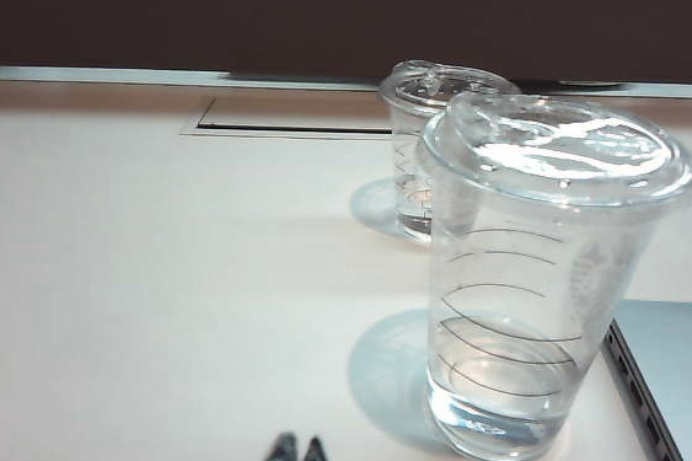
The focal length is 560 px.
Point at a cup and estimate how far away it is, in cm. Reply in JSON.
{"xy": [554, 189], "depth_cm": 17.1}
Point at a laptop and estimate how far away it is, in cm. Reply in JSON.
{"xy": [674, 350], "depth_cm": 29.3}
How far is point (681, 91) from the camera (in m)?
0.737
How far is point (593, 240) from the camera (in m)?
0.182
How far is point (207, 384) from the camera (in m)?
0.293
